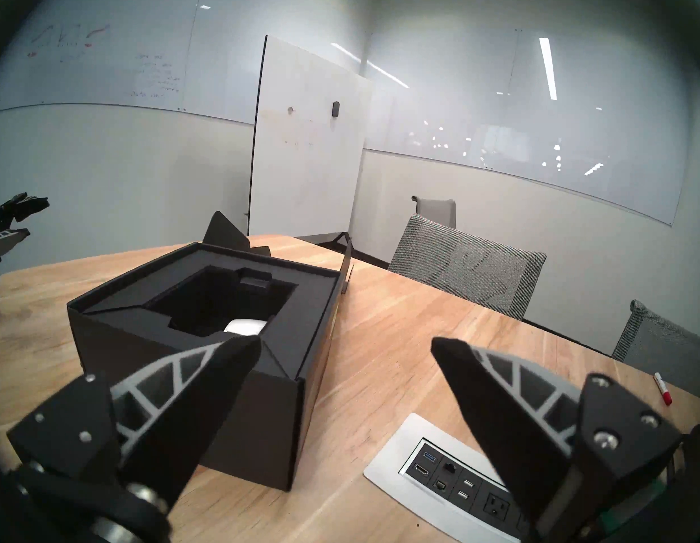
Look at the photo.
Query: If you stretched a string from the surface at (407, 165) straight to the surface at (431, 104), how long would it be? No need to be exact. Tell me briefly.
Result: Roughly 2 ft.
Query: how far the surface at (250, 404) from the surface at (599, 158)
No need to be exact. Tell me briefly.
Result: Roughly 8 ft.
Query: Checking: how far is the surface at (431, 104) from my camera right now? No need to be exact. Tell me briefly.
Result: About 8 ft.
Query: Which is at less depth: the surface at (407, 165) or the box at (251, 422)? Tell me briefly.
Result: Closer: the box at (251, 422)
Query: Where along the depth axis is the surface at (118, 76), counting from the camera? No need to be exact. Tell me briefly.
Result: Maybe 4 ft.
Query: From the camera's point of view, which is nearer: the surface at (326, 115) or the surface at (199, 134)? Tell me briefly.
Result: The surface at (199, 134), I think.
